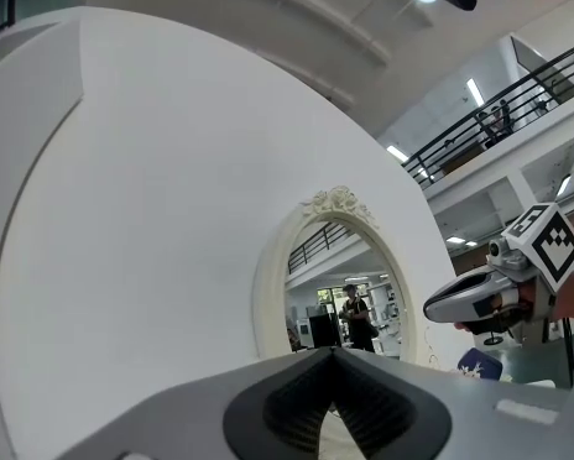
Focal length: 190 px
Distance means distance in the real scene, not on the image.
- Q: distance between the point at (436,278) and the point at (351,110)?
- 4434 millimeters
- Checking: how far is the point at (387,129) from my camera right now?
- 3810 millimeters
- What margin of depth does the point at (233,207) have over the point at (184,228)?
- 62 millimeters
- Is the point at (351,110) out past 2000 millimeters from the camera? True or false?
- True
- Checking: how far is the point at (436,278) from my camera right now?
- 695 millimeters
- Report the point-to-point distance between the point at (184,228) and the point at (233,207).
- 112 millimeters
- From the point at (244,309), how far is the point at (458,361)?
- 1010 millimeters
